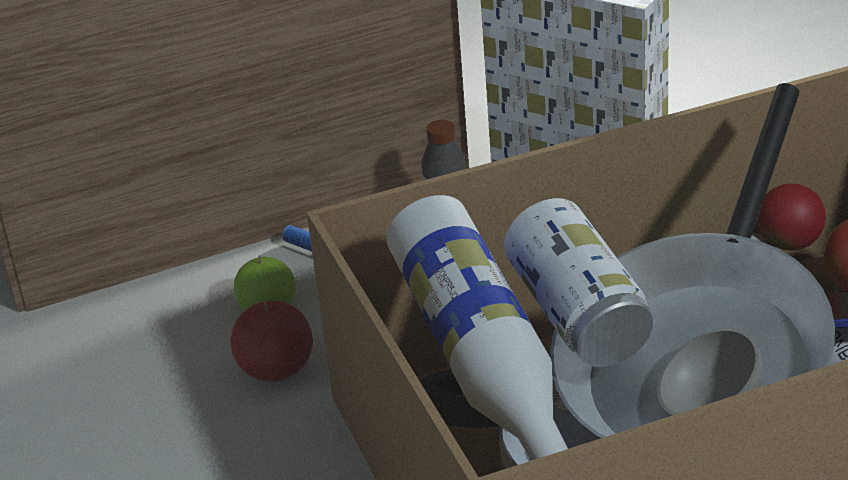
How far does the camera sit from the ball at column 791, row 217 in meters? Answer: 1.63
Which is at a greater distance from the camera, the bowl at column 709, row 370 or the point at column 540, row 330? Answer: point at column 540, row 330
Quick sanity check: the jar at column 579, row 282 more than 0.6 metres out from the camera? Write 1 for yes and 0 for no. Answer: 1
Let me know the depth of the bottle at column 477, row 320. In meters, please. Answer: 1.36
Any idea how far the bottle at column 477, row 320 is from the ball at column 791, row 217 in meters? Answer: 0.42
